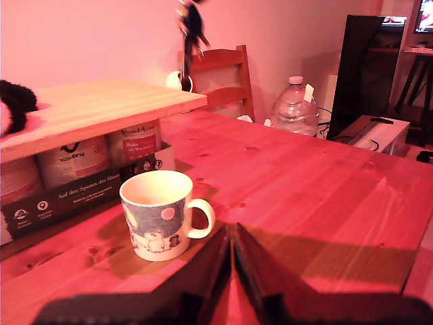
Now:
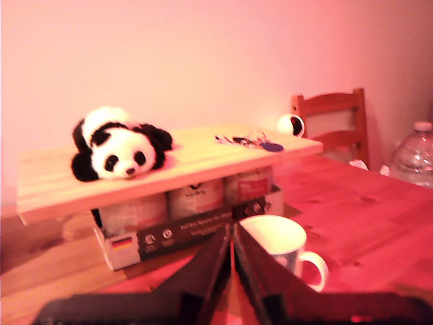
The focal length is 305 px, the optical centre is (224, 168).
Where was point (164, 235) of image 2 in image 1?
[39, 207]
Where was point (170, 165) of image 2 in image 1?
[33, 126]
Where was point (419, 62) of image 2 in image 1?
[291, 21]
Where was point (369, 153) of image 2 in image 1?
[254, 108]
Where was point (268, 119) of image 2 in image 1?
[154, 76]
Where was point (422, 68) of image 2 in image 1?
[294, 27]
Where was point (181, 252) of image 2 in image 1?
[64, 222]
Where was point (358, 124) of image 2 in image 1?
[242, 80]
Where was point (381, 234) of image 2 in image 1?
[262, 177]
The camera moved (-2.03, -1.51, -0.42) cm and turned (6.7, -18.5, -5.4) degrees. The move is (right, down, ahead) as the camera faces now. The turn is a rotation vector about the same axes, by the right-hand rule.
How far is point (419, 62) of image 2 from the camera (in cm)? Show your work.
In image 1: (291, 21)
Lens distortion: small
With the camera's turn undone = (291, 21) rotated by (-6.7, 18.5, 5.4) degrees = (414, 58)
Disparity in x = 414 - 419 = -5 px, too small to triangulate
Depth by eye: about 140.2 cm
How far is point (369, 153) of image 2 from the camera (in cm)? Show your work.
In image 1: (254, 108)
Lens distortion: small
With the camera's turn undone = (254, 108) rotated by (-6.7, 18.5, 5.4) degrees = (364, 149)
Disparity in x = 364 - 369 = -5 px, too small to triangulate
Depth by eye: about 135.9 cm
